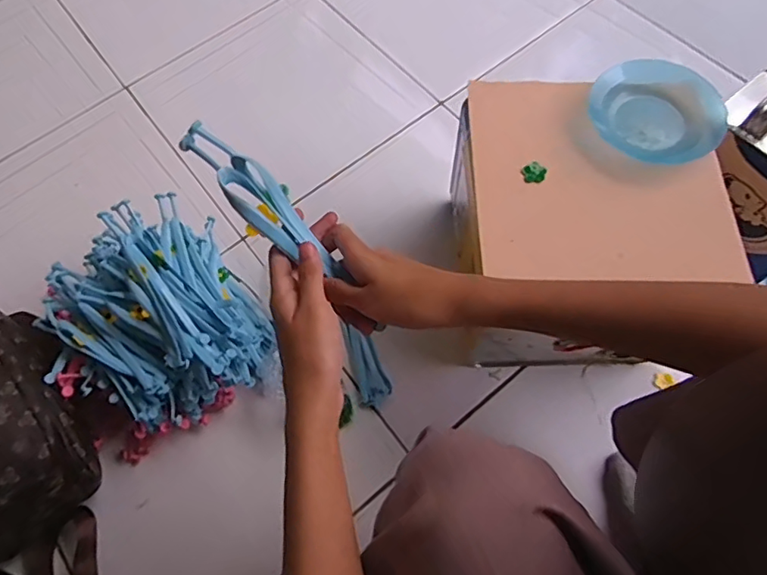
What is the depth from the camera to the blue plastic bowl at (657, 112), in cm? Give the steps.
Edge pixels: (588, 112), (727, 112)
Physical span parallel to the image plane: about 14.0 cm
Apparent span = 727 - 588 = 139 px
Focal length: about 540 px
Distance = focal length * physical span / apparent span = 540 * 14.0 / 139 = 54.4 cm
